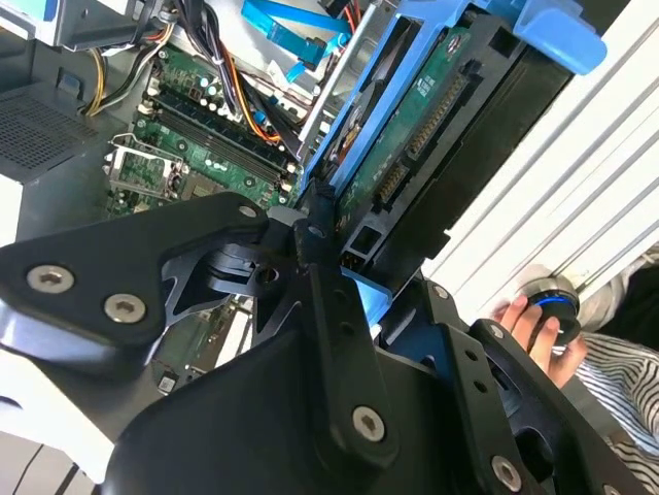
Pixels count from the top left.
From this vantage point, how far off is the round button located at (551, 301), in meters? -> approximately 0.455 m
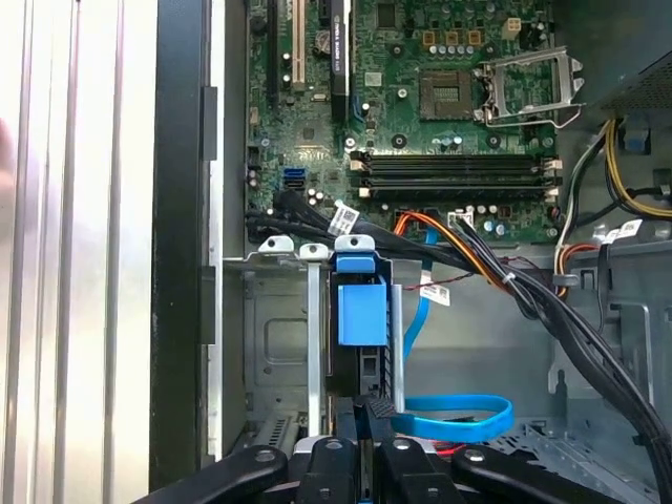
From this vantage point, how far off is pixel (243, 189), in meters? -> approximately 0.311 m
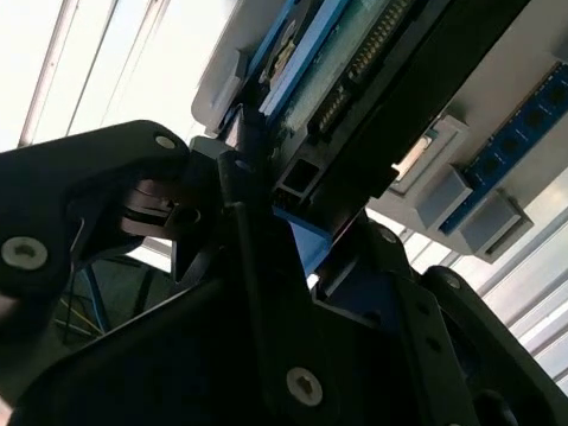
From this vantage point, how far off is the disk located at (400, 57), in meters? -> approximately 0.098 m
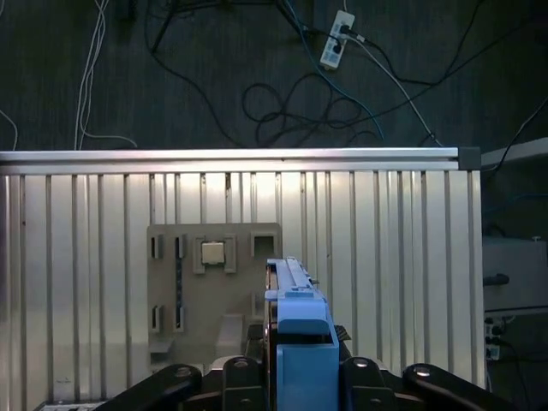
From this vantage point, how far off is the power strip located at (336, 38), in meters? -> approximately 1.378 m
